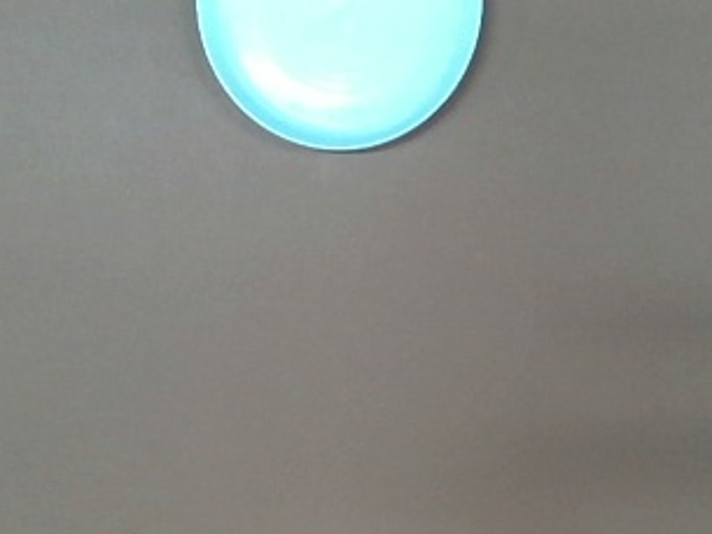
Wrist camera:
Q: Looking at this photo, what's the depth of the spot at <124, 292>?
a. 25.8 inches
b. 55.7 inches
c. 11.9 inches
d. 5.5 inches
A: a. 25.8 inches
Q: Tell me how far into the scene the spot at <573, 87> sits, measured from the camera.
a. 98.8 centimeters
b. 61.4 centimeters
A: b. 61.4 centimeters
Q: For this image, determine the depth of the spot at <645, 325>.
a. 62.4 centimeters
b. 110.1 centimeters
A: a. 62.4 centimeters
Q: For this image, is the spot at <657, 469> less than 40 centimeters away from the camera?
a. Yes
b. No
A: b. No
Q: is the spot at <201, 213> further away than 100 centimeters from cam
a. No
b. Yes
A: a. No
